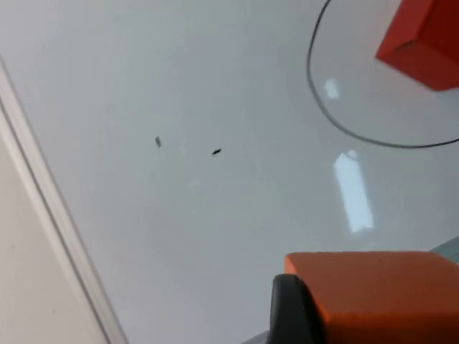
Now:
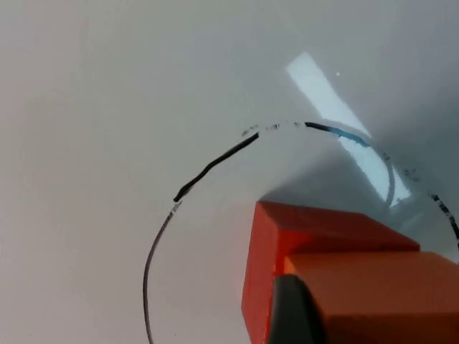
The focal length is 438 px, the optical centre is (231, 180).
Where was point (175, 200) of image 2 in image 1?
out of view
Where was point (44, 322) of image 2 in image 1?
[240, 29]
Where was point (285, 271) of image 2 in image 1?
moved
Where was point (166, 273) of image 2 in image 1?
[328, 24]
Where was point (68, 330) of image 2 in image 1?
[254, 40]
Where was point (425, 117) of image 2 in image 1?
out of view
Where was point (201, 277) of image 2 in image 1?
[349, 36]
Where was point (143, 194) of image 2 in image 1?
out of view
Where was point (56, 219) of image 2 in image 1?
out of view
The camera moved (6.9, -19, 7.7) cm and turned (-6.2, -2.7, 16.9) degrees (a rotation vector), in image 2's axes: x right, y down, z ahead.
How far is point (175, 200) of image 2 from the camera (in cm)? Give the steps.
Same point in image 1: out of view, so can't triangulate
Depth by eye ≈ 19.3 cm
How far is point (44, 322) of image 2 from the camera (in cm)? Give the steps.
Same point in image 1: (240, 29)
Lens distortion: small
Corrected for the turn = (240, 29) rotated by (6.2, 2.7, -16.9) degrees = (208, -25)
Shift in y = -25 - 322 = -347 px
Pixels from centre = -25 - 180 = -205 px
Depth = (focal length · move down - pixels from centre · move ahead) / shift = (438 · (-19) - (-205) · 7.7) / (-347) = (-8322 - (-1578.5)) / (-347) = -6743.5 / (-347) = 19.4 cm
